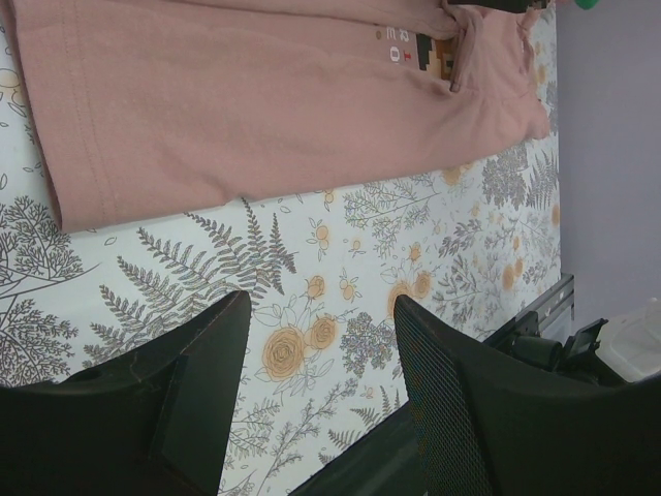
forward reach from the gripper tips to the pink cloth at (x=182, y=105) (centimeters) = 14
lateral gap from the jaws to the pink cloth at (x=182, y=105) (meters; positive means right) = -0.08
